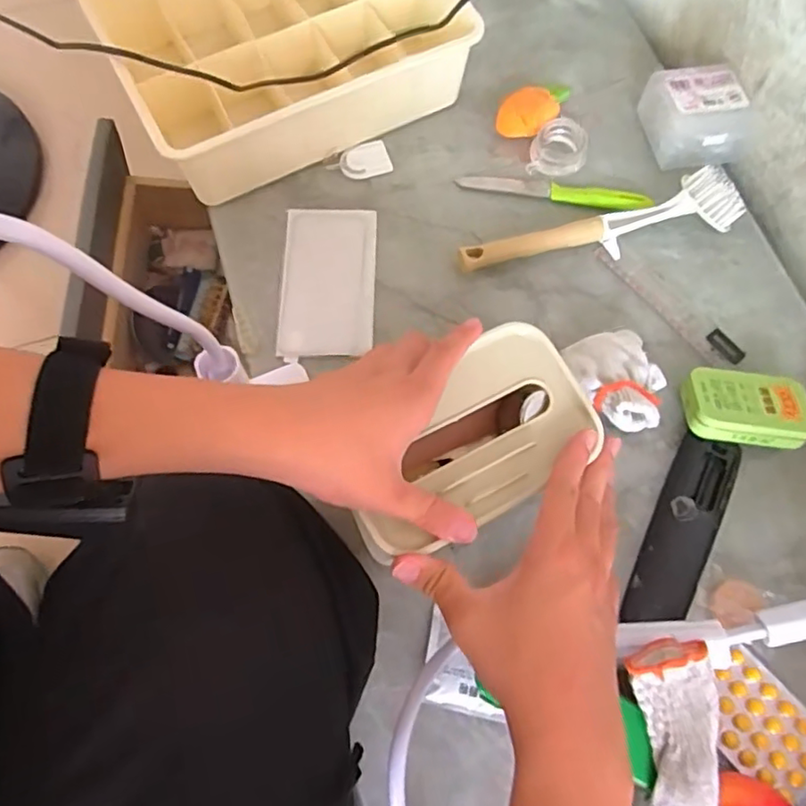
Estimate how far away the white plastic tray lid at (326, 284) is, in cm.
53.9
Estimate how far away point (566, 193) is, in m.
0.561
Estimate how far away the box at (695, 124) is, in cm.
57.0
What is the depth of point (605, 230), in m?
0.515
